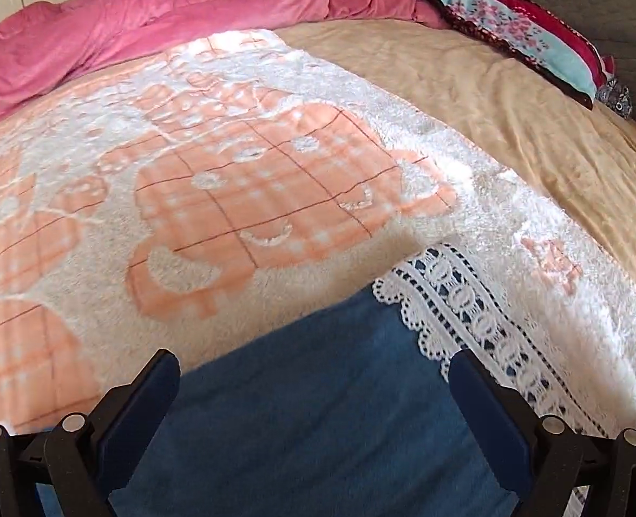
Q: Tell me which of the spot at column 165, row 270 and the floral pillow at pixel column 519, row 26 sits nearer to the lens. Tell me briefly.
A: The spot at column 165, row 270, by the look of it.
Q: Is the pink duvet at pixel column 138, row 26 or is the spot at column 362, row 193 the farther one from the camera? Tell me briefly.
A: The pink duvet at pixel column 138, row 26 is more distant.
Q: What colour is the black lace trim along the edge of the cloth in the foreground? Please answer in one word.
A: White
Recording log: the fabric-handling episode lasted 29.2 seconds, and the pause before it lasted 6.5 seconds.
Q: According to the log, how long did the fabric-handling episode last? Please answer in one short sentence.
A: The fabric-handling episode lasted 29.2 seconds.
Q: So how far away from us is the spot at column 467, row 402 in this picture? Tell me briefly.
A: 3.5 inches, roughly.
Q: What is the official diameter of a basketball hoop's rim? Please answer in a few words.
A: 18 inches (about 45.7 cm)
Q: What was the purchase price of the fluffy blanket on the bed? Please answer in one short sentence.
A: The price of the blanket cannot be determined from the photo.
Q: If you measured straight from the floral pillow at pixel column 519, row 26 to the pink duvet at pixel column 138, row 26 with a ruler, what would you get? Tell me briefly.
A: Estimated: 33.2 inches.
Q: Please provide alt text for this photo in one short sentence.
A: A lace-trimmed blue cloth lies on a fluffy white and orange blanket in front of two gripper jaws.
